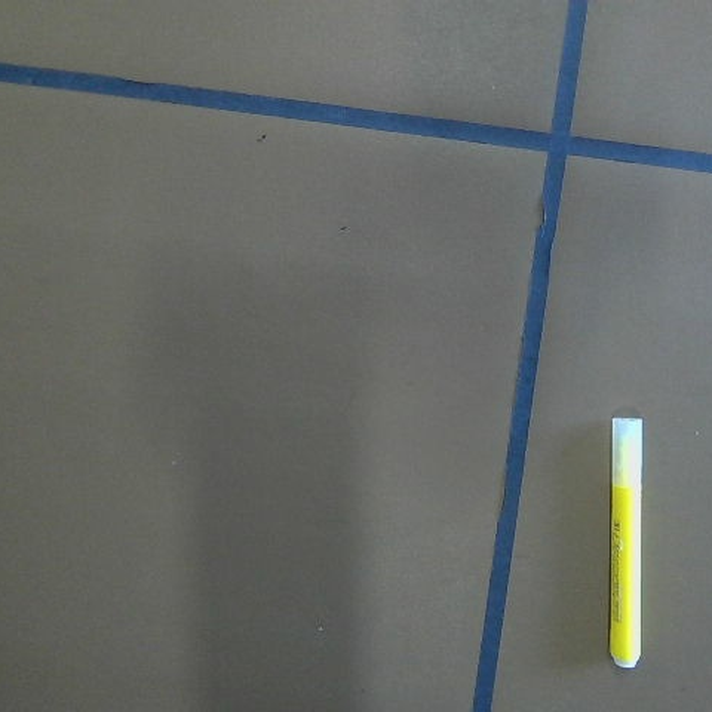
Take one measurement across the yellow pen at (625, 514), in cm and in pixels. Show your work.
Real size: about 13.3 cm
Endpoints: (624, 666), (627, 419)
Size in pixels = sqrt((627 - 624)^2 + (666 - 419)^2) = 247 px
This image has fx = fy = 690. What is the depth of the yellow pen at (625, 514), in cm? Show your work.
Depth = focal length * real size / size in pixels = 690 * 13.3 / 247 = 37.2 cm
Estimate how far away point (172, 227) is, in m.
0.373
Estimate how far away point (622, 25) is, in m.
0.370
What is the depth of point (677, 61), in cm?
37.1
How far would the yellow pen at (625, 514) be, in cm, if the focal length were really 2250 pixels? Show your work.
Depth = focal length * real size / size in pixels = 2250 * 13.3 / 247 = 121.2 cm
